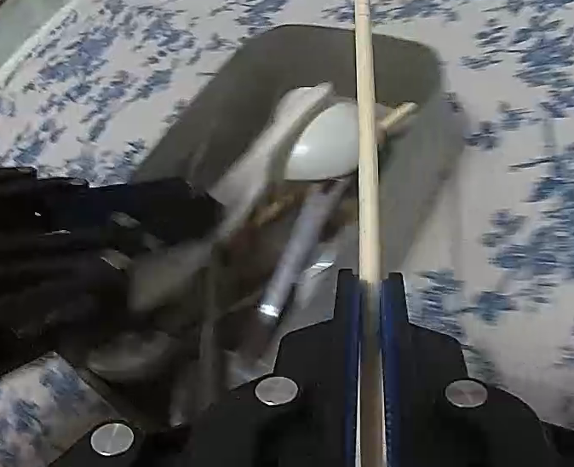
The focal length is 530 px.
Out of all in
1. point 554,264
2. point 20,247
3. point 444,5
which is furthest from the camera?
point 444,5

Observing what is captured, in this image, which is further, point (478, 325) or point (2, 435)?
point (2, 435)

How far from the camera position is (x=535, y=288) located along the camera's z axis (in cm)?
20.6

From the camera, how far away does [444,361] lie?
0.303 ft

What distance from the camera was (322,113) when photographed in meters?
0.26

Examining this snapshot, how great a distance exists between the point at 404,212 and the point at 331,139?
0.05m

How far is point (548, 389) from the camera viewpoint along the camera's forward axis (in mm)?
182

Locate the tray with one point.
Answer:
(425, 103)

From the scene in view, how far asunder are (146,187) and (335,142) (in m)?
0.09

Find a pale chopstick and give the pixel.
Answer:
(366, 112)

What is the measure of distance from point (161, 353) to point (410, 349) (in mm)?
160

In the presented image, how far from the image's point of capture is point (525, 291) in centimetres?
20.7

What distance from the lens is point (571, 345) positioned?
187 millimetres

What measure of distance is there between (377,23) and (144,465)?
331 millimetres

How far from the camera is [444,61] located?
29.6cm

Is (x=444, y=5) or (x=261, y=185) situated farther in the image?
(x=444, y=5)

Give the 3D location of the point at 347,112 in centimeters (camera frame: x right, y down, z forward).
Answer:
(3.0, -6.0, 25.4)

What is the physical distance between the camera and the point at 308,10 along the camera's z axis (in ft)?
1.23

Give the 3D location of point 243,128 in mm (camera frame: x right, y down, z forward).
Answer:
(-26, -60, 301)
